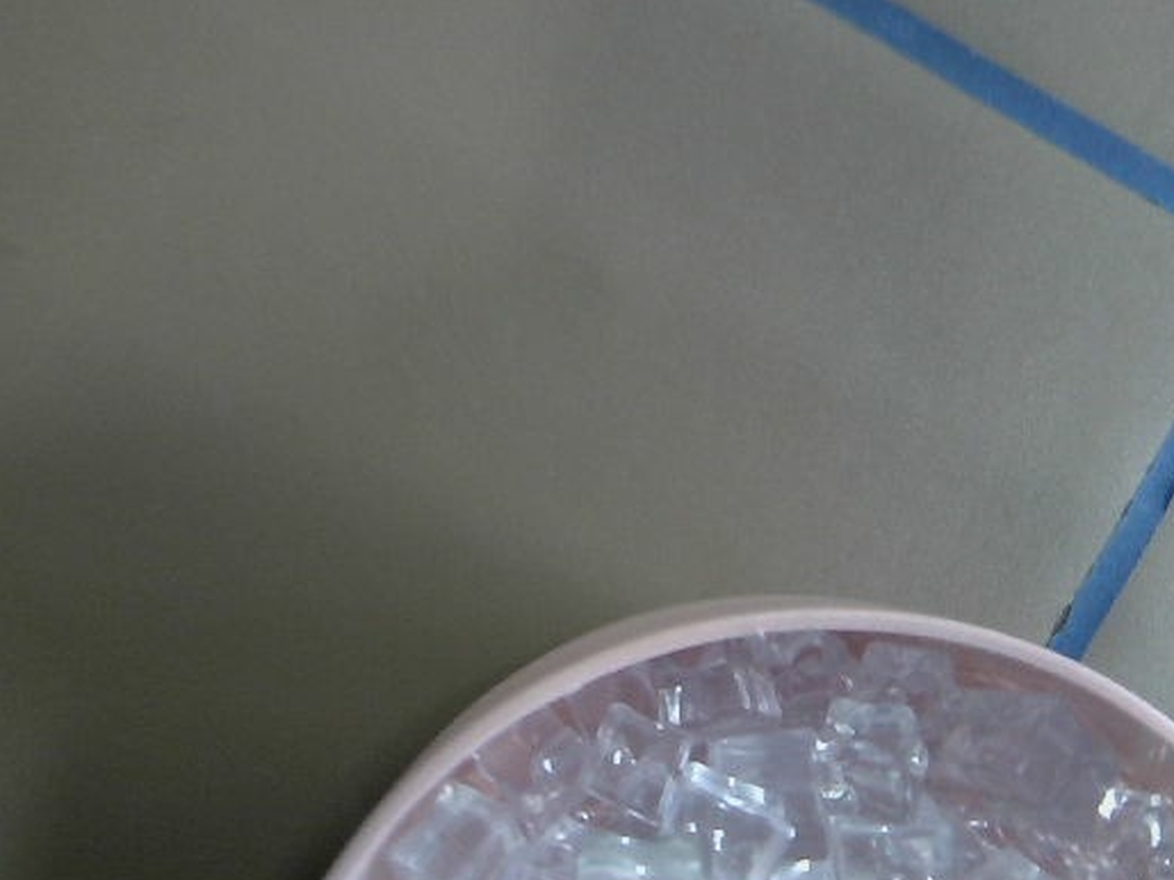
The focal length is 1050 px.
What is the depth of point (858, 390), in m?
0.276
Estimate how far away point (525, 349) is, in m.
0.272
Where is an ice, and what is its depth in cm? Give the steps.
Pixel: (728, 787)
Edge pixels: (677, 777), (768, 869)
Size in pixels = √((768 − 677)² + (869 − 777)²) = 129 px
Real size ≈ 2.5 cm
Distance = focal length × real size ÷ size in pixels = 1050 × 2.5 ÷ 129 = 20.3 cm
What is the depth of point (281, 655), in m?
0.276
